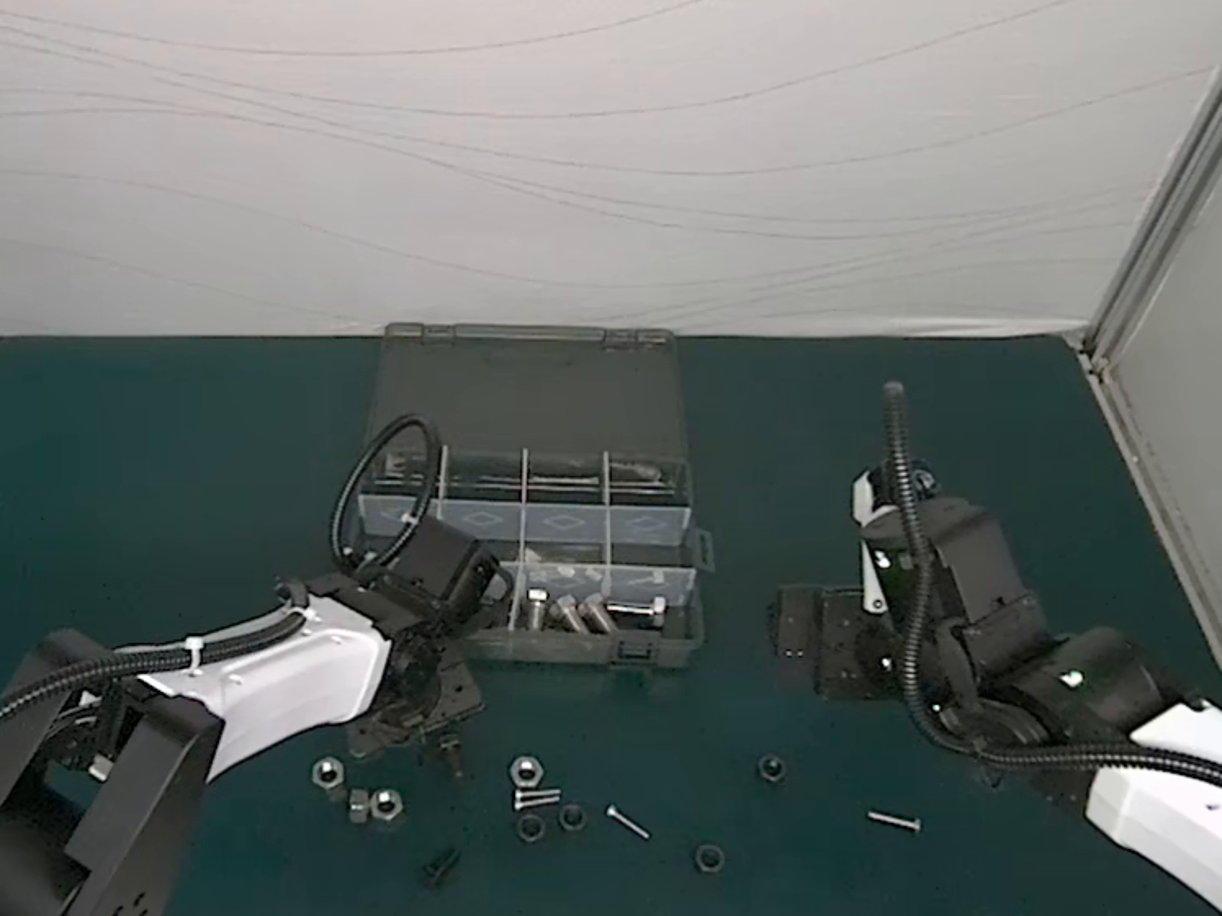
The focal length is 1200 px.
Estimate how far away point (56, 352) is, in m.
1.25
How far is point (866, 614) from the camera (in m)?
0.73
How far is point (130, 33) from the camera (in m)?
1.01
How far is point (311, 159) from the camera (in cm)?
111.1
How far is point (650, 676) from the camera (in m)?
1.01
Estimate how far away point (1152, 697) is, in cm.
55.2
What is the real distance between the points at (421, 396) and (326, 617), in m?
0.56
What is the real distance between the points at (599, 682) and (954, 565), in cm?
45.6
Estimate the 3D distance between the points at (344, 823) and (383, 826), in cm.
3.0
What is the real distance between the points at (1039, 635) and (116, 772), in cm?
46.2
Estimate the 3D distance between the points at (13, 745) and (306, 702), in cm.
15.6
